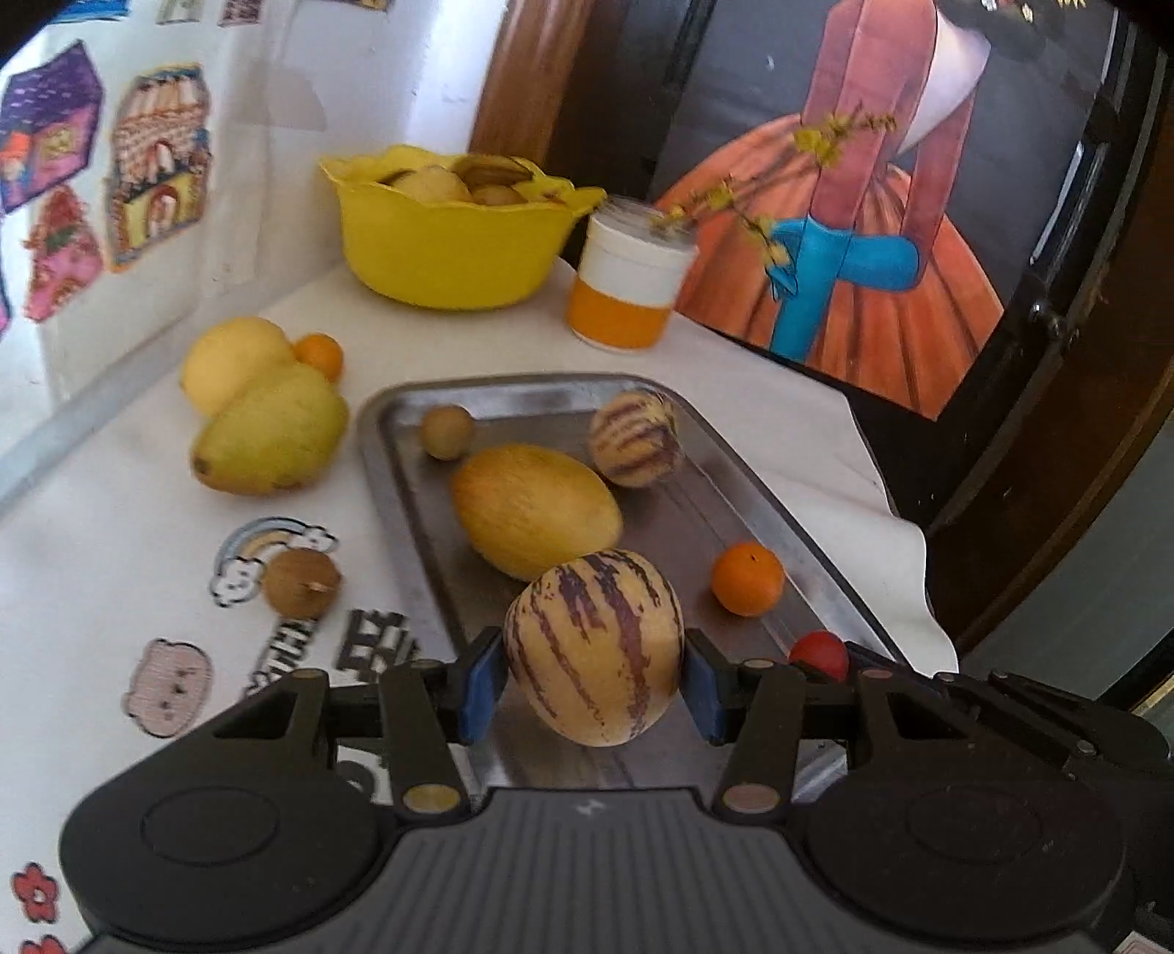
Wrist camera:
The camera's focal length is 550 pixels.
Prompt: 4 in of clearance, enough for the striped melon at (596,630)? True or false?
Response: True

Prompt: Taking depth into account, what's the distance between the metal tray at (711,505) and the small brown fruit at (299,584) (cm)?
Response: 21.2 cm

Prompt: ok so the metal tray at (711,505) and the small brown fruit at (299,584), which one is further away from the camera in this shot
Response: The metal tray

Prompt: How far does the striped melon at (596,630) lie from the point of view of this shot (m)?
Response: 0.118 m

